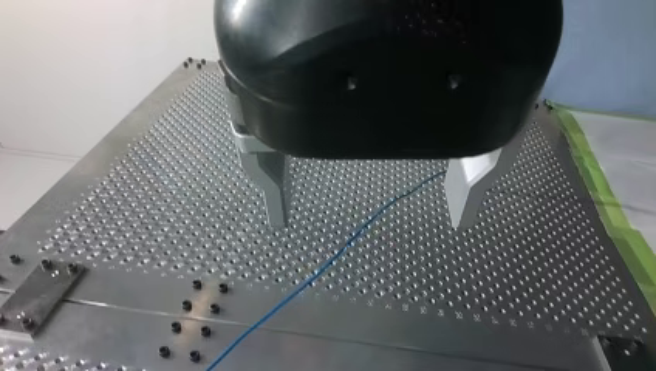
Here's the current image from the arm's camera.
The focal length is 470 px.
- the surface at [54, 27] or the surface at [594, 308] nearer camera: surface at [594, 308]
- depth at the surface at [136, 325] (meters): 0.48
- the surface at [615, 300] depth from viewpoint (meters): 0.57
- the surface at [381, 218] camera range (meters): 0.66
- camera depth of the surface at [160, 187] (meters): 0.67
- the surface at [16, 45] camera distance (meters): 1.64
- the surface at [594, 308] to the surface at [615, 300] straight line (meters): 0.04
